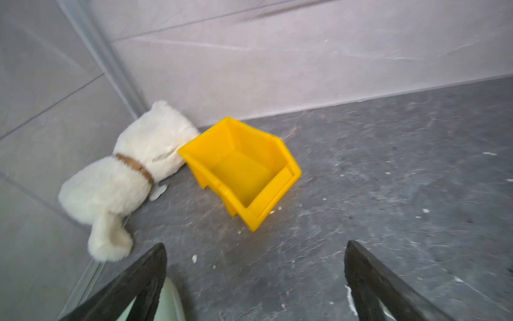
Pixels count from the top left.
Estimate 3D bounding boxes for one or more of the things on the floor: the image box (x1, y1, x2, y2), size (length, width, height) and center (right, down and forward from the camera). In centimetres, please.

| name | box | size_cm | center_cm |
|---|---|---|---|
| yellow plastic bin | [178, 117, 301, 231] | [18.1, 12.5, 7.8] | [-3.2, 1.4, 31.8] |

